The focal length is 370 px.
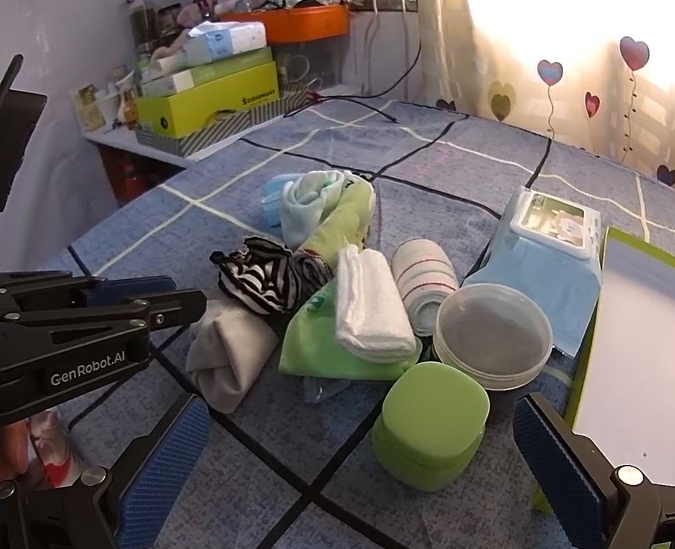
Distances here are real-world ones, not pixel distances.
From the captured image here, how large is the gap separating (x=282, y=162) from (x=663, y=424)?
1.719 ft

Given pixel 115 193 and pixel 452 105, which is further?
pixel 115 193

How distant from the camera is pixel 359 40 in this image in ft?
2.540

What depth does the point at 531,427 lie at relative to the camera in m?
0.090

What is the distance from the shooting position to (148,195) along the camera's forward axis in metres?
0.467

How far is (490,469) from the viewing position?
0.184 meters

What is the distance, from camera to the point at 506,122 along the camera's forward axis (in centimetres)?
59.4

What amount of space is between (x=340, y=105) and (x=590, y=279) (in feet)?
1.947

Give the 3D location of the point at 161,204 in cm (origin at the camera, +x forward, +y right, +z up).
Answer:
(44.6, -23.2, 9.3)

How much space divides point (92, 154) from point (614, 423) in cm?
135.9

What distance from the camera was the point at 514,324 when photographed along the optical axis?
19.6 cm

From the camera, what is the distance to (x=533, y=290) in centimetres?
22.3

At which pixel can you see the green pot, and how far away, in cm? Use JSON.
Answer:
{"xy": [432, 435], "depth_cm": 15.1}

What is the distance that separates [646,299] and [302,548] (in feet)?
1.170

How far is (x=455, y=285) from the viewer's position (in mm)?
242

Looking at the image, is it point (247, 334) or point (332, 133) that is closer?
point (247, 334)

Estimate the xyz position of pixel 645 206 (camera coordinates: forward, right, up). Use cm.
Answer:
(39.0, 43.6, 10.4)
